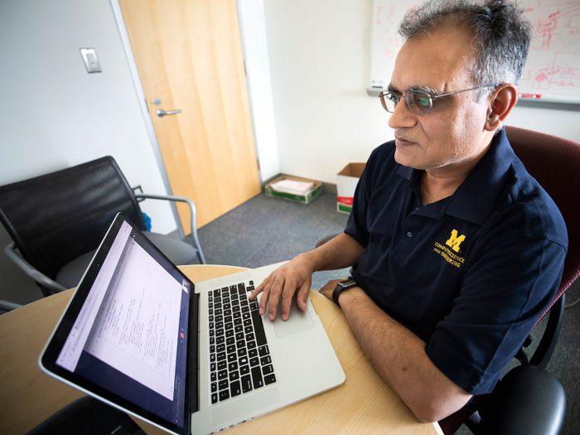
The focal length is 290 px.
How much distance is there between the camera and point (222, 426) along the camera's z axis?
1.79 feet

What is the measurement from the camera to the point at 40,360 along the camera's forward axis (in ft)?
1.07

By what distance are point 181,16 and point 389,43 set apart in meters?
1.52

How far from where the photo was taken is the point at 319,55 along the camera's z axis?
253 centimetres

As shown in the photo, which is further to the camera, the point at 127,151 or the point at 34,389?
the point at 127,151

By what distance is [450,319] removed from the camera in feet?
1.98

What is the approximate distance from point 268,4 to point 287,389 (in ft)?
9.89

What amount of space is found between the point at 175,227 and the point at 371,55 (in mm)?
2103

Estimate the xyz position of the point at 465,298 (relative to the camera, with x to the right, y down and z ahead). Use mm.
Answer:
(367, 170, 602)

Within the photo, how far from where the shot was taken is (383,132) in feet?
8.14

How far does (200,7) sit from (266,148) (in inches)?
53.4

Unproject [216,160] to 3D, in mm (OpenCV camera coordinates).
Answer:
(-669, -521, 2621)

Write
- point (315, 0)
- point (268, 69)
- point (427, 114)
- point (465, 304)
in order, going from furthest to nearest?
point (268, 69) > point (315, 0) > point (427, 114) > point (465, 304)

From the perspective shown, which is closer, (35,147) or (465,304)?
(465,304)

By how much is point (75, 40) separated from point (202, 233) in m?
1.55

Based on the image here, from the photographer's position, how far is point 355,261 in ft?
3.57

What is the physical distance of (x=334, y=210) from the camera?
9.21 feet

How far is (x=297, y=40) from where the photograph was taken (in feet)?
8.47

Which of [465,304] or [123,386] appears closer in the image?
[123,386]

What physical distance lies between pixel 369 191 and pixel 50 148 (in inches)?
70.1

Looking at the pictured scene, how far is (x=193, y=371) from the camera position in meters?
0.63

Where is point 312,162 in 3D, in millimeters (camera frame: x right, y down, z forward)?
(245, -587, 3088)

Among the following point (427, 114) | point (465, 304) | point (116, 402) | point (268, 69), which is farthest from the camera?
point (268, 69)
